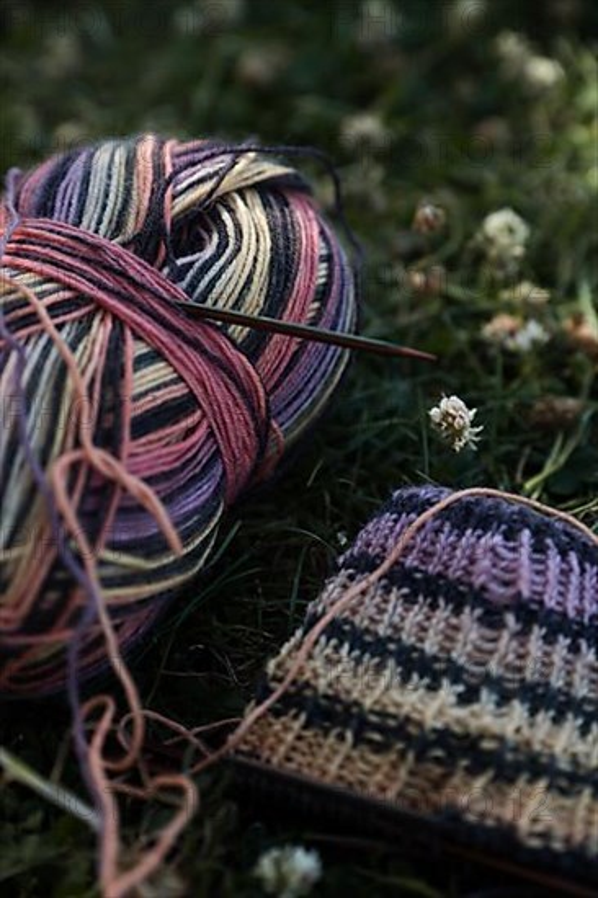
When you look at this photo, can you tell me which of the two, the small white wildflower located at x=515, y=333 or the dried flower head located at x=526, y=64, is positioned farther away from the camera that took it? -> dried flower head
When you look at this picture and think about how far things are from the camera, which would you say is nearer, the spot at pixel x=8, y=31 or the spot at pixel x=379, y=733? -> spot at pixel x=379, y=733
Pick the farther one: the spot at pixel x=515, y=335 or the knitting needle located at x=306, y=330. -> spot at pixel x=515, y=335
